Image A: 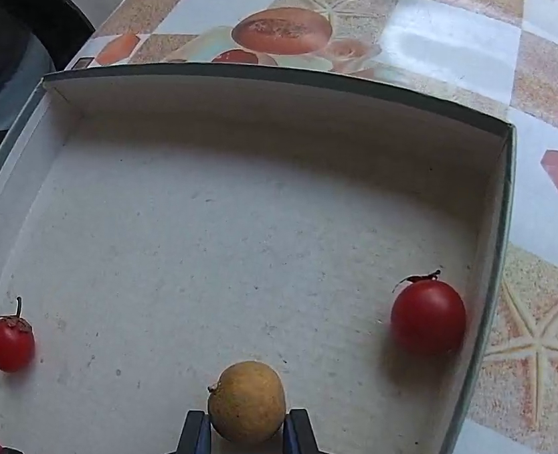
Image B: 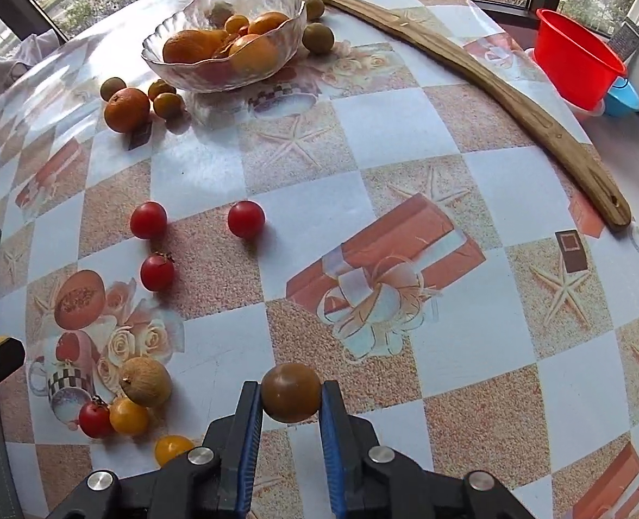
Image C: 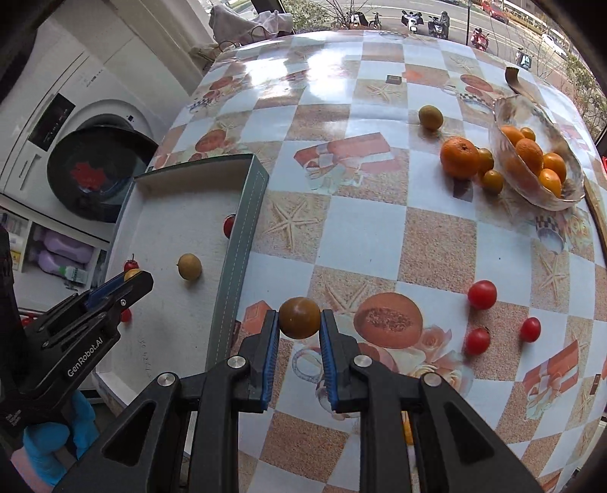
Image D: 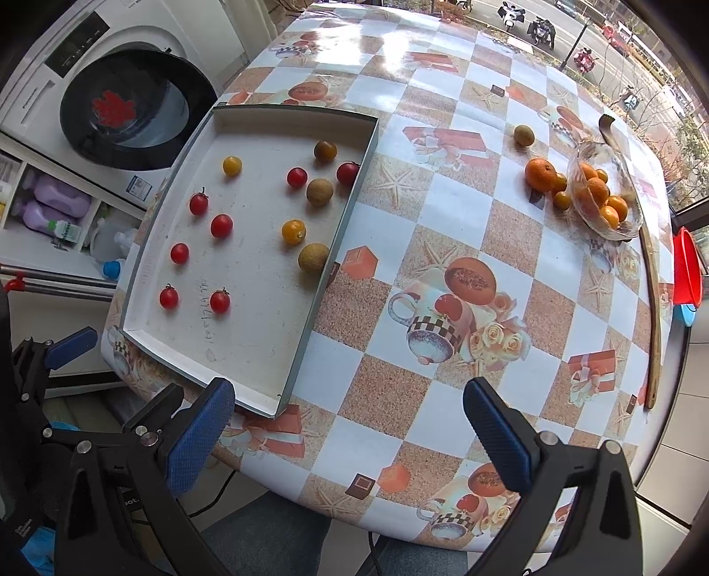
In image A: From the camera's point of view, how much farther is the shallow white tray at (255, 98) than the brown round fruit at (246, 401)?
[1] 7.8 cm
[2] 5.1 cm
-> [2] 5.1 cm
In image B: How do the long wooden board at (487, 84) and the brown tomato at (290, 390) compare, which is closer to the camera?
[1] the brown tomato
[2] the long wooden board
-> [1] the brown tomato
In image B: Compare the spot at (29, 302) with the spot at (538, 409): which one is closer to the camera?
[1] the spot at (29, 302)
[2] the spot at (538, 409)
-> [2] the spot at (538, 409)
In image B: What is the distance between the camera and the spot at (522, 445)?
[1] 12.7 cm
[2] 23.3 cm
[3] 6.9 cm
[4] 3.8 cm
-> [1] 12.7 cm
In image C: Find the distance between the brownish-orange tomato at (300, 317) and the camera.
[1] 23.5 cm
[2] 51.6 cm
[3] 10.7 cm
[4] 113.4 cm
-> [3] 10.7 cm
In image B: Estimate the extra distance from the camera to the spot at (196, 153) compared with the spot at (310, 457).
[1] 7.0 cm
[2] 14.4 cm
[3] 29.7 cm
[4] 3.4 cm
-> [1] 7.0 cm
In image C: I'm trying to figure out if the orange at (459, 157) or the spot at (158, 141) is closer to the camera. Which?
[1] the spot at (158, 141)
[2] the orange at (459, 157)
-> [2] the orange at (459, 157)
